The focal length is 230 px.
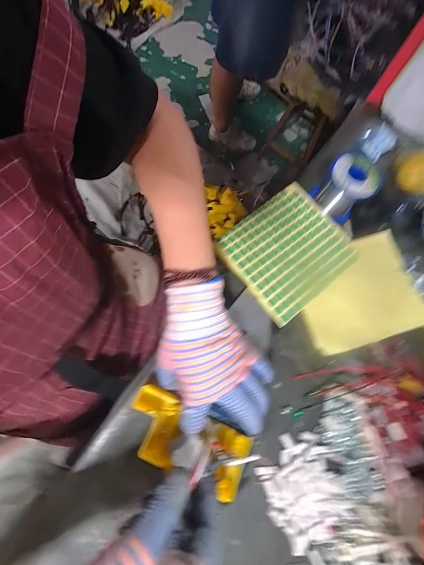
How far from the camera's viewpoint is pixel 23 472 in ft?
2.758

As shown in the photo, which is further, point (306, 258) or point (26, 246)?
point (306, 258)

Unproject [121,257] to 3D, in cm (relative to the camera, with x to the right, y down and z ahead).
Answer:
(-14.9, -4.1, 38.5)

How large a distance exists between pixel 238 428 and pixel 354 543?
0.178 m

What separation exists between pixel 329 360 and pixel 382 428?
0.092 metres

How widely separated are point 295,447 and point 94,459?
0.726 ft

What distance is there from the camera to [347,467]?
0.259m

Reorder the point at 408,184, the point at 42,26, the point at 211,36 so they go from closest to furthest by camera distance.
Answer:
the point at 42,26
the point at 408,184
the point at 211,36

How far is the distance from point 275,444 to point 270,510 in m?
0.061

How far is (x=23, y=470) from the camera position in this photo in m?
0.842

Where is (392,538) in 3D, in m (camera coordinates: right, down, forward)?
(0.190, 0.269, 0.246)

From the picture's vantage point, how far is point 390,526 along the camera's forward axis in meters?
0.244

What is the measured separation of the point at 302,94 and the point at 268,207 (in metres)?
0.884

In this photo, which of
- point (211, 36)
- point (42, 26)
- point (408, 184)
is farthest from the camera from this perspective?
point (211, 36)

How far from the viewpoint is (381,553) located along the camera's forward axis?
0.799 ft

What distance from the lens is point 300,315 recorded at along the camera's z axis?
29.1 centimetres

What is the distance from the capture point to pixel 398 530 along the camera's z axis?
0.241m

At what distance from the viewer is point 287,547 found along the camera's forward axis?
241mm

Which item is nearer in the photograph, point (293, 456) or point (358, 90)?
point (293, 456)

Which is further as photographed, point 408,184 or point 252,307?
point 408,184

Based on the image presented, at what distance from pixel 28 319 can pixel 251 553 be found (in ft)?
1.041

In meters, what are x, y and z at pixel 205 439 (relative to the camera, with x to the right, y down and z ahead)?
(-0.006, 0.154, 0.229)

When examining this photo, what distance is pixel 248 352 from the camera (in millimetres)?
242
